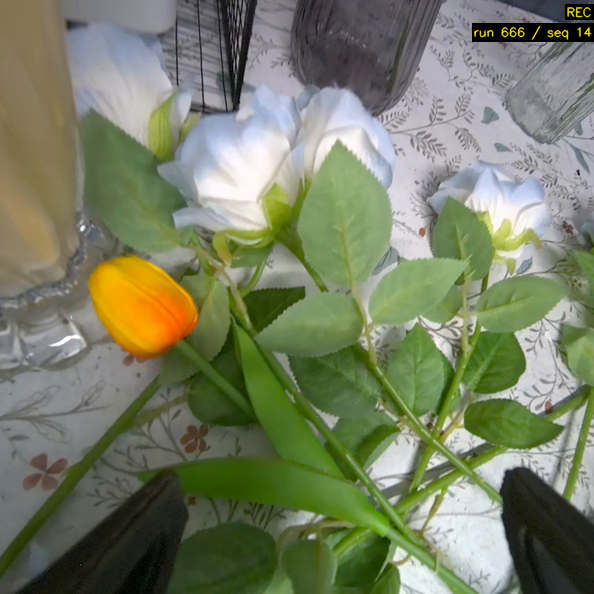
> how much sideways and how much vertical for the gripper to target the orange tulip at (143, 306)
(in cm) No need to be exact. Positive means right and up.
-8, 2
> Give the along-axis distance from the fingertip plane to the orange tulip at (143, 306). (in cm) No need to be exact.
6
